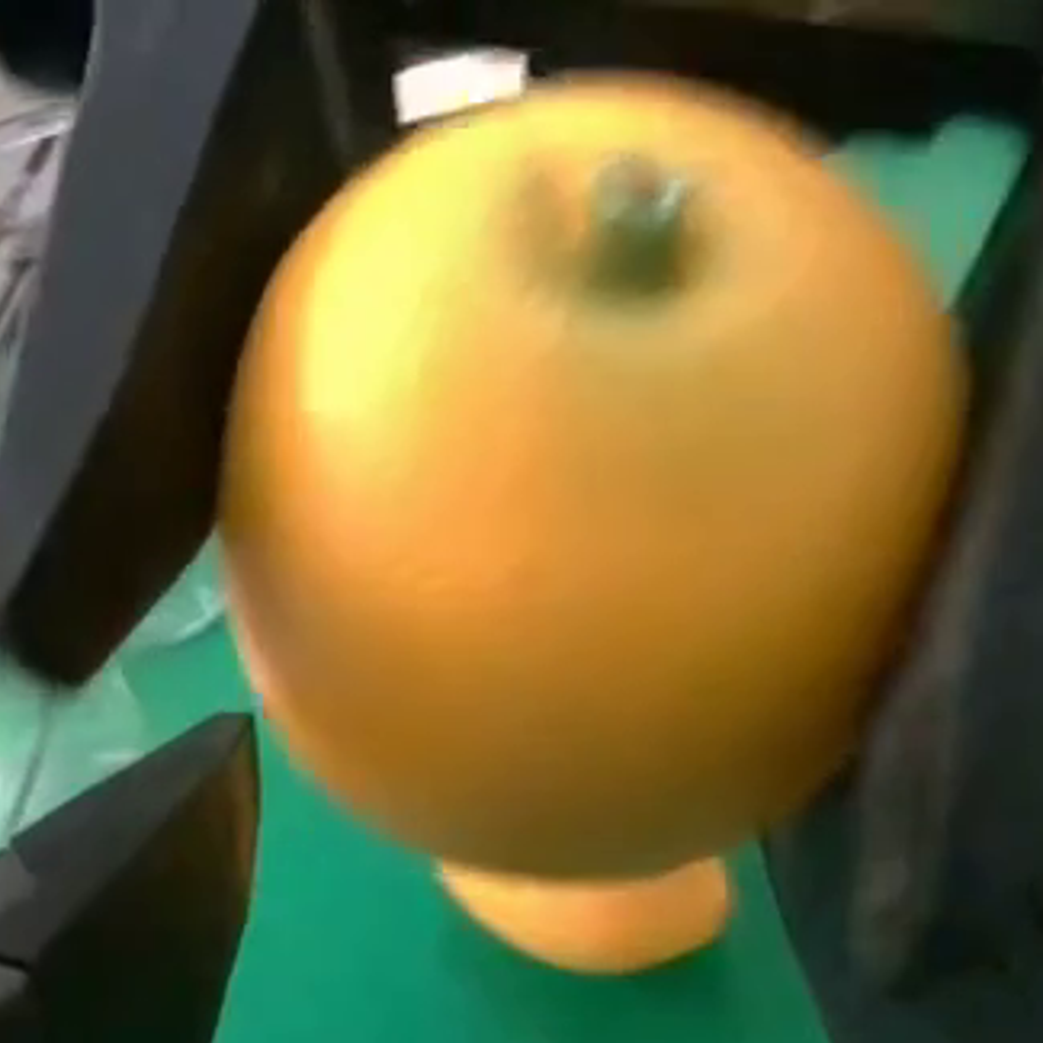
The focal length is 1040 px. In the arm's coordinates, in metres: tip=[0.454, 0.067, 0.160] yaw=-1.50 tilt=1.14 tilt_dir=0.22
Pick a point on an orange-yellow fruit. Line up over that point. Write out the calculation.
Orange-yellow fruit: pixel (585, 476)
Going straight down, the gripper lands at: (520, 767)
Error right in the picture ≈ 0.015 m
Error up in the picture ≈ -0.019 m (as if seen from straight overhead; perspective puts the point's pixel above the landing spot)
Picture right, in the arm's axes = (cos(yaw), sin(yaw)) = (cos(-1.50), sin(-1.50)) = (0.071, -0.997)
Picture up, in the arm's axes = (-sin(yaw), cos(yaw)) = (0.997, 0.071)
Move = error right × picture right + error up × picture up = 0.015 × (0.071, -0.997) + (-0.019) × (0.997, 0.071) = (-0.018, -0.016) m
New position = tip + move = (0.454, 0.067) + (-0.018, -0.016) = (0.436, 0.051) m
Distance to move = √((-0.018)² + (-0.016)²) = 0.024 m
Lined up before the move (within 0.02 m)? 0.024 ≥ 0.02, so no
